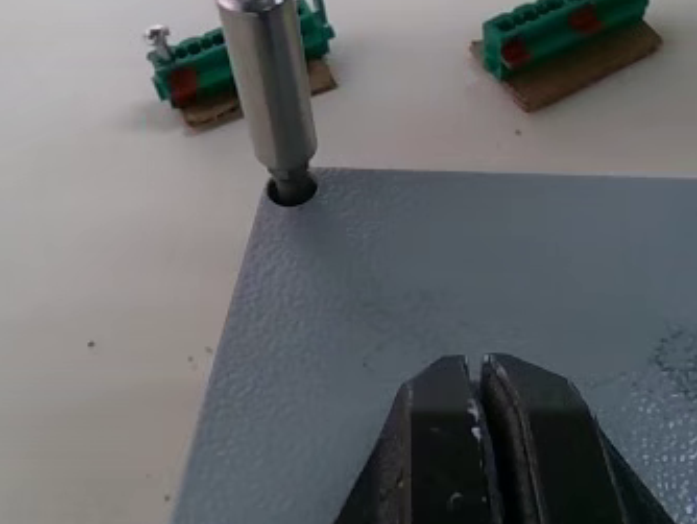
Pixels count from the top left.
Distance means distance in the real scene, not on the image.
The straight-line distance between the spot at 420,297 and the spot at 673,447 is 37 mm.
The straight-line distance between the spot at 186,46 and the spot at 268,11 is 125 mm.
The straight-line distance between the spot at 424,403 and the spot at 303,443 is 21 mm.
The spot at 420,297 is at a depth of 111 mm.
